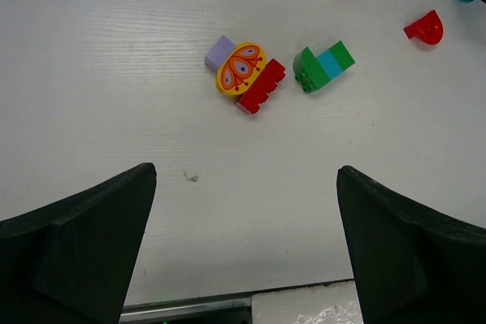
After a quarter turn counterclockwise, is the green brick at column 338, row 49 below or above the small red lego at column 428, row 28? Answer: below
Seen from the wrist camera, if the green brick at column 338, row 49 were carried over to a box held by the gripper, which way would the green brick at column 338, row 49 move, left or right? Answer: left
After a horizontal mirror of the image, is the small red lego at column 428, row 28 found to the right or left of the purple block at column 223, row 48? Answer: left
